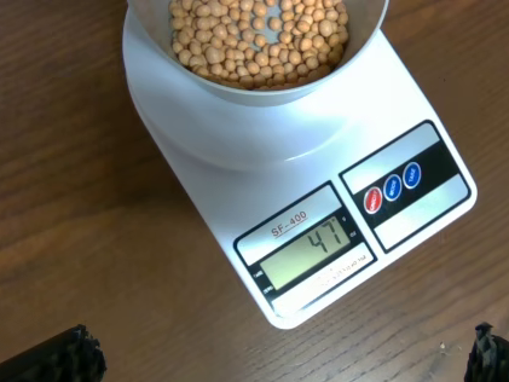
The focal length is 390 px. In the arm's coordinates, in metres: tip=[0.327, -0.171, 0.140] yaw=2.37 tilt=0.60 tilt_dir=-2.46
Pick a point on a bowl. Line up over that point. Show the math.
Bowl: at (259, 55)
Where the gripper would land: (266, 309)
Gap right in the image ≈ -0.006 m
Gap up in the image ≈ 0.129 m
Image right, in the arm's axes = (cos(yaw), sin(yaw)) = (cos(2.37), sin(2.37)) = (-0.717, 0.697)
Image up, in the arm's axes = (-sin(yaw), cos(yaw)) = (-0.697, -0.717)
Move = gap right × image right + gap up × image up = -0.006 × (-0.717, 0.697) + 0.129 × (-0.697, -0.717) = (-0.086, -0.097) m
Target = tip + move = (0.327, -0.171) + (-0.086, -0.097) = (0.241, -0.268) m
Length of the move = √((-0.086)² + (-0.097)²) = 0.130 m
Already lined up (within 0.02 m)? 0.130 ≥ 0.02, so no
